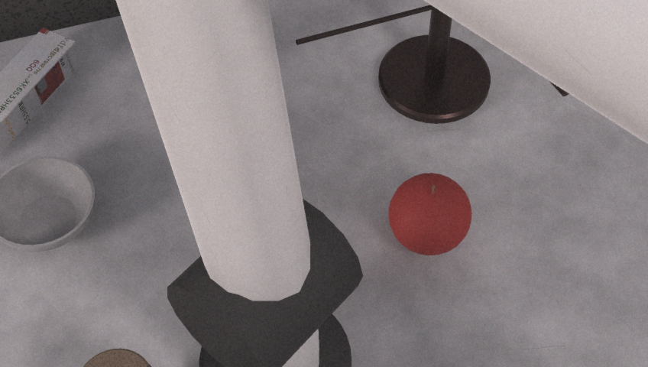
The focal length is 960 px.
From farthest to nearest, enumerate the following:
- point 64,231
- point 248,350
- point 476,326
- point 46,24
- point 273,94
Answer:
point 46,24 > point 64,231 > point 476,326 > point 248,350 > point 273,94

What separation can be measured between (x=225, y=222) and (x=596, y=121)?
22.08 inches

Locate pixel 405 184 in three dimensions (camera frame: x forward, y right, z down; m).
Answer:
(0.914, 0.077, 0.001)

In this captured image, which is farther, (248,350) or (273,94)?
(248,350)

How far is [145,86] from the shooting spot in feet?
1.792

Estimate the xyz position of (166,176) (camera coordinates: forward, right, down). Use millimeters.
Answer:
(1000, -164, -8)

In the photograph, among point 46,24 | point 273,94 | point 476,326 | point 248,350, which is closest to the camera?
point 273,94

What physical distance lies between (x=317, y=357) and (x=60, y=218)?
320mm

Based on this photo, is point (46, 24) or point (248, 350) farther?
point (46, 24)

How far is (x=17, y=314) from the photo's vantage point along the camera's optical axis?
91.1cm

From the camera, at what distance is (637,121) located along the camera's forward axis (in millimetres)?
368

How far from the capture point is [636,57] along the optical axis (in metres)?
0.347

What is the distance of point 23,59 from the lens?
3.439 ft

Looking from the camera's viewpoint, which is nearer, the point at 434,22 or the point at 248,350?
the point at 248,350

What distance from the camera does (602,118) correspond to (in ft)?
3.399

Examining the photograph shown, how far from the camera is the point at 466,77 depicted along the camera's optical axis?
1053 mm

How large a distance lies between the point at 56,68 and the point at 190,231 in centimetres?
25.1

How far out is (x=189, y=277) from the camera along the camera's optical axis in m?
0.698

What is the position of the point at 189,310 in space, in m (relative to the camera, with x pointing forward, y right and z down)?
(0.717, -0.100, 0.095)

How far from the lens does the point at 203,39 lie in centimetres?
48.9

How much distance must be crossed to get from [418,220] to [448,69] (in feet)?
0.783

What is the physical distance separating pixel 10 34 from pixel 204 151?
79.3 centimetres

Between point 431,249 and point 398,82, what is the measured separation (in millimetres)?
227
